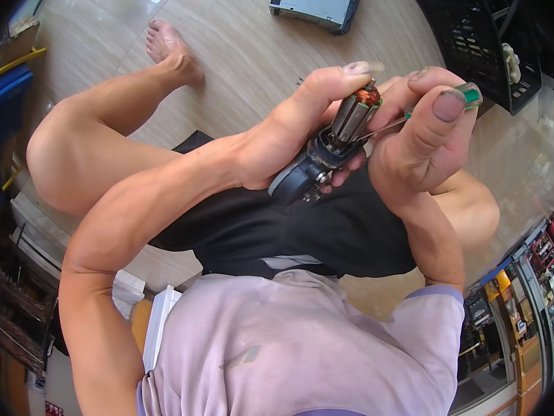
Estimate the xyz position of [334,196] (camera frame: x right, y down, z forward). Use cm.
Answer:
(10.2, -2.0, 36.8)

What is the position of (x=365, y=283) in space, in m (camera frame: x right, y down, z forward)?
(0.622, 0.520, 1.323)

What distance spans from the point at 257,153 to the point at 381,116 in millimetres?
88

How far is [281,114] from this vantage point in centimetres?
12.3

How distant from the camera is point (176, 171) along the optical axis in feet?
0.520

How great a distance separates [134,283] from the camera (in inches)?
40.90

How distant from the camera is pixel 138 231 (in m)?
0.169

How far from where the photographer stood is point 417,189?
0.123m

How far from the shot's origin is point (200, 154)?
15.7 cm

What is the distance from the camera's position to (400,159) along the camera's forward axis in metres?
0.113

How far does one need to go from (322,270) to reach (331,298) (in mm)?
86

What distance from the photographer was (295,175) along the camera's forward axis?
0.173m

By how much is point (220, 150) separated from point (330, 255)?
11.37 inches

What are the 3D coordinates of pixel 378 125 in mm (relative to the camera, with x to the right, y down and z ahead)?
(68, -55, 123)

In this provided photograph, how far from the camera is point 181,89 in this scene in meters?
0.464
